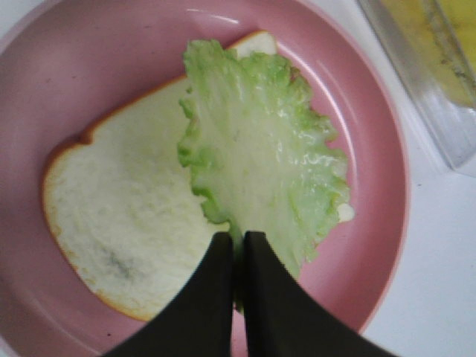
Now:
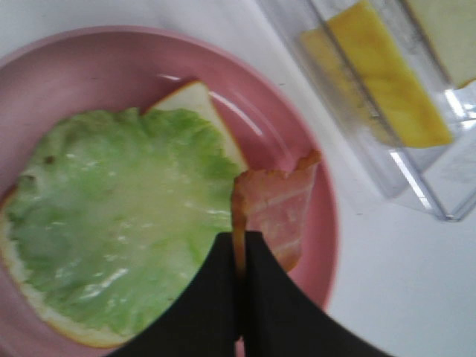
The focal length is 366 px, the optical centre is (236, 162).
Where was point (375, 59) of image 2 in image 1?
[475, 4]
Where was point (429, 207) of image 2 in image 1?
out of view
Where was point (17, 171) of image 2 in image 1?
[68, 128]
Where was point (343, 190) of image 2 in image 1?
[405, 158]
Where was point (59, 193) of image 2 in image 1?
[119, 151]
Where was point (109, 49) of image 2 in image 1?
out of view
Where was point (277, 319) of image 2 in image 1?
on the gripper
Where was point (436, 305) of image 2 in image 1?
out of view
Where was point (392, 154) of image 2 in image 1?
[474, 117]
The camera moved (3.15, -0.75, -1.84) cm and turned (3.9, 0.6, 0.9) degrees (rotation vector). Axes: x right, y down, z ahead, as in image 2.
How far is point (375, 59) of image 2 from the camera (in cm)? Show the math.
Same point in image 1: (475, 4)
Lens distortion: small
Without the rotation = (475, 4) rotated by (-3.9, -0.6, -0.9) degrees = (461, 30)
Parallax in x = 461 - 375 = 86 px
Pixels from centre = 461 - 236 = 225 px
Depth = (focal length · move right - pixels from centre · move ahead) / parallax = (366 · 3.15 - 225 · (-1.84)) / 86 = (1152.9 - (-414)) / 86 = 1566.9 / 86 = 18.2 cm
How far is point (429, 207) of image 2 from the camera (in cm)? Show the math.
Same point in image 1: out of view, so can't triangulate
Depth ≈ 21.6 cm
